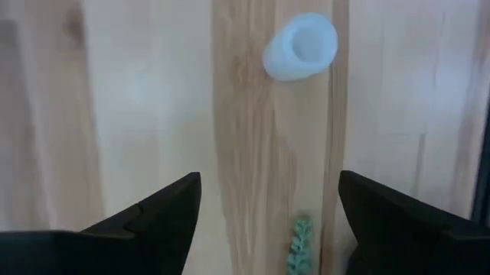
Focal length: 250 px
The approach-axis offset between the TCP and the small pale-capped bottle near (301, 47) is 4.0 cm.
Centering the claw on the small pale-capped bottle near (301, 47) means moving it 1.8 cm to the right and 5.7 cm up.
